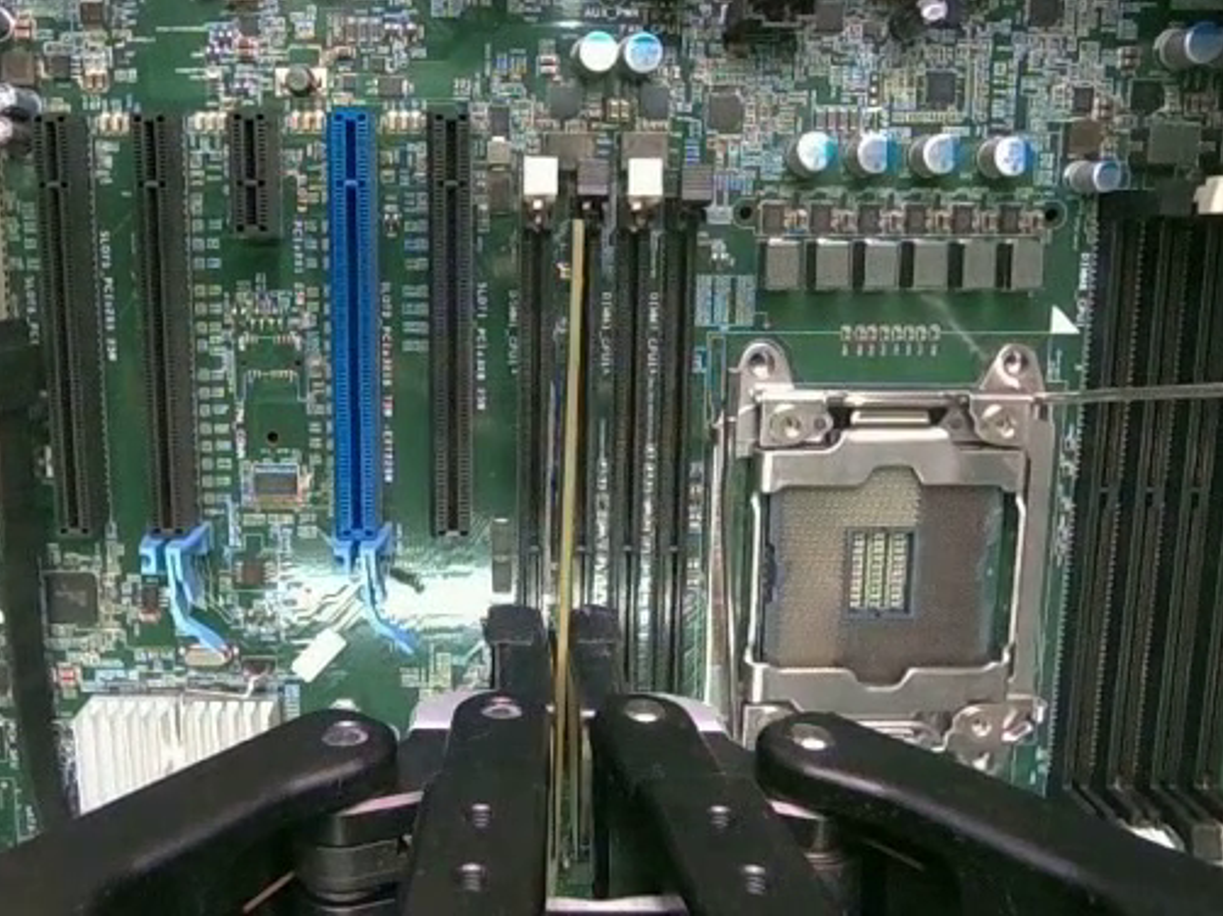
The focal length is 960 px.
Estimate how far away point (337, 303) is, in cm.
20.1
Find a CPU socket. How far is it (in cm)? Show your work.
Location: (900, 503)
Edge pixels: (755, 554), (1047, 557)
Size in the image = √((1047 − 755)² + (557 − 554)²) = 292 px
Physical size ≈ 6.7 cm
Distance from the camera = focal length × physical size ÷ size in the image = 960 × 6.7 ÷ 292 = 22.0 cm
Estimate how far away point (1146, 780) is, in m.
0.222
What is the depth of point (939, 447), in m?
0.209
